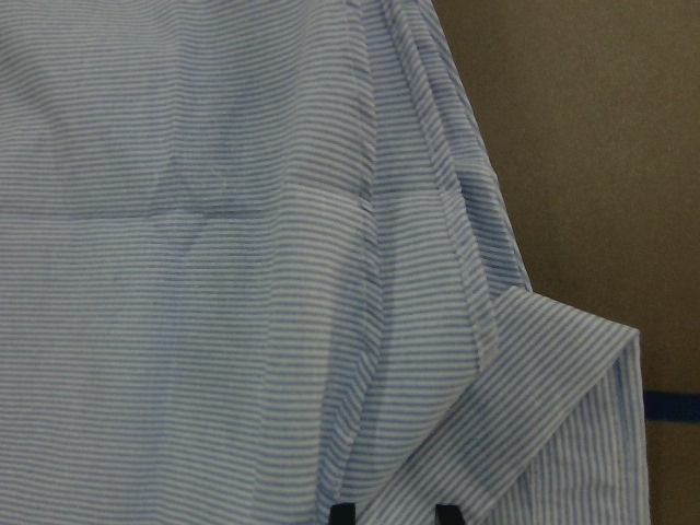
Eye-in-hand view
- Is the spot at pixel x=146, y=240 or the spot at pixel x=426, y=203 the nearer one?
- That would be the spot at pixel x=426, y=203.
- Checking: how far is the spot at pixel x=667, y=501 from my camera right now, in centimeters?
- Its depth is about 16.2 cm.
- Estimate how far the spot at pixel x=503, y=187 lies from the spot at pixel x=614, y=48 in the physical scene. Give it in centimeters.
- They're about 6.7 cm apart.
- Need depth of the spot at pixel x=498, y=194 from the camera. Give it in centimeters.
- 18.8 cm, roughly.
- What's the length of the vector from the spot at pixel x=426, y=203 to the spot at pixel x=498, y=194, in centimeters?
- Around 3.2 cm.
